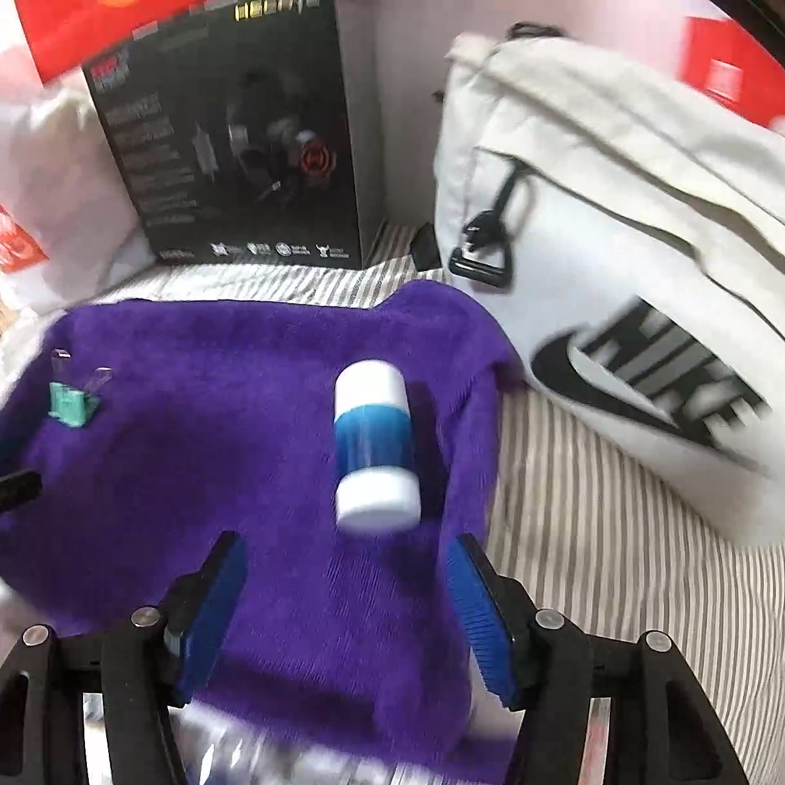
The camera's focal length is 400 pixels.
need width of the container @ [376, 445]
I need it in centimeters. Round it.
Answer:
About 3 cm.
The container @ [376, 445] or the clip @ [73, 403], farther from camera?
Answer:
The clip.
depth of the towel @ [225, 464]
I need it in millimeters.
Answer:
About 206 mm.
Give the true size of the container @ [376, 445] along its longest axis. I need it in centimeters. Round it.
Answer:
About 8 cm.
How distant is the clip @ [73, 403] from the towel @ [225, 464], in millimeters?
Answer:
About 132 mm.
